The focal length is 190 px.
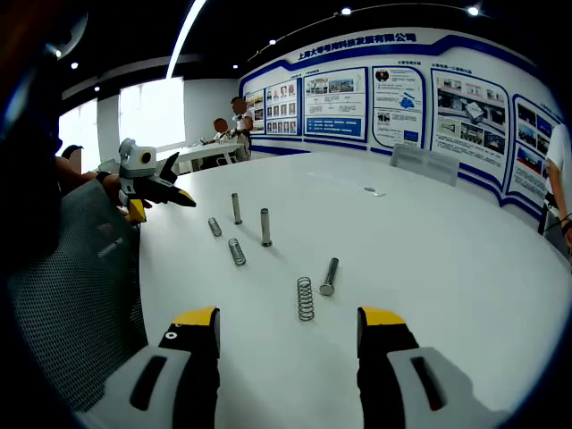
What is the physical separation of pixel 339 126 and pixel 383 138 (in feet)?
2.263

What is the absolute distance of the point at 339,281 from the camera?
0.217 metres

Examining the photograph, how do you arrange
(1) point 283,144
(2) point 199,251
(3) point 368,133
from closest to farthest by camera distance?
(2) point 199,251 → (3) point 368,133 → (1) point 283,144

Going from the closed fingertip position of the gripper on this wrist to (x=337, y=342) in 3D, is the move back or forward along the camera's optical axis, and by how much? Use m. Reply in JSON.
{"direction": "forward", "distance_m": 0.019}

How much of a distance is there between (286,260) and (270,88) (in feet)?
13.021

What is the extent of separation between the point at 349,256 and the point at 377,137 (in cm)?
223.5

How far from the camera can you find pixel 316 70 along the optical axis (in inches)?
85.77

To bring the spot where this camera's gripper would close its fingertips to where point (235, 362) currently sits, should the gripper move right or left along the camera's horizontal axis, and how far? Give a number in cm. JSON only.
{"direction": "left", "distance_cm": 5.1}

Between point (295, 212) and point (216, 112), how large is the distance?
4.831 metres

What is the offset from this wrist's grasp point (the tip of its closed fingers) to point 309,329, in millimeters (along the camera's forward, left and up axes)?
(35, -16, -43)

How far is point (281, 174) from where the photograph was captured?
67.5 cm

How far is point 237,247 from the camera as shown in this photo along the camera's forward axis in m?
0.266

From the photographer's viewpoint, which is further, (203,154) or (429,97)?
(203,154)

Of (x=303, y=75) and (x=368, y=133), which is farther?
(x=303, y=75)

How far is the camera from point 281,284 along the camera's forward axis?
215 mm

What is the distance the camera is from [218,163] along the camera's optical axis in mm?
2351

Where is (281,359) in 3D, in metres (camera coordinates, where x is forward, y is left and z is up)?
(0.131, 0.006, -0.120)

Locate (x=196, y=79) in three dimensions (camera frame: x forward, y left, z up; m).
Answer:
(3.248, 2.271, 3.453)

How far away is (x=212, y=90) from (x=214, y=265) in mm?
5093

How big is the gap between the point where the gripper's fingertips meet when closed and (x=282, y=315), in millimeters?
62

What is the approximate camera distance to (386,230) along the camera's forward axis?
32.4 cm

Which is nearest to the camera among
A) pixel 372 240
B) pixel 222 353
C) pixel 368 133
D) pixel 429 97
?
pixel 222 353

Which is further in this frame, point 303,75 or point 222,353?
point 303,75

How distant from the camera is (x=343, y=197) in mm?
467

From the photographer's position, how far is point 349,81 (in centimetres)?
188.4

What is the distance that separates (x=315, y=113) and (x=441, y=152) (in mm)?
1903

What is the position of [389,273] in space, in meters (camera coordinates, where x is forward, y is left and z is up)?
(0.222, -0.135, -0.072)
